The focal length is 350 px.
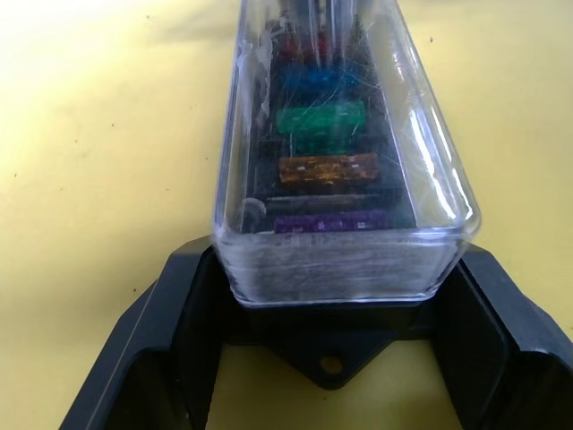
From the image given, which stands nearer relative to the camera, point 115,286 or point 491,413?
point 491,413

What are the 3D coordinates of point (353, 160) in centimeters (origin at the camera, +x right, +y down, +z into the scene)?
(1.4, -1.2, 7.7)

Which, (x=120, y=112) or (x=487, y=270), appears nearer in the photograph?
(x=487, y=270)

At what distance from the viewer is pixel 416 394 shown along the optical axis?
0.272 ft

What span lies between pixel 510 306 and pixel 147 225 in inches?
3.93

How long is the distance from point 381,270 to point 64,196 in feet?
0.388

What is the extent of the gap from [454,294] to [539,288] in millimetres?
40

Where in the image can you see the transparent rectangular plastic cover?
(430, 171)

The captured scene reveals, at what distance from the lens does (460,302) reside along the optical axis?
2.67 inches

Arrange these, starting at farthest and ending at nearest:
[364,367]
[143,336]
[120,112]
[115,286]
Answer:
1. [120,112]
2. [115,286]
3. [364,367]
4. [143,336]

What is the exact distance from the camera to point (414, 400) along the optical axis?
0.270 ft

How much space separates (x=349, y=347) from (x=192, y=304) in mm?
36

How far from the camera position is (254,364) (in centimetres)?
8.2

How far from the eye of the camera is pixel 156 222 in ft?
0.370

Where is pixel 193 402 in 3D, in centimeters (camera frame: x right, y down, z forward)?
(-1.8, 3.5, 6.4)

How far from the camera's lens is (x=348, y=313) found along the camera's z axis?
0.070m

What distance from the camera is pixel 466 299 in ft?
0.217

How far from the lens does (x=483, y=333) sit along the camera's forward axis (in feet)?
0.203
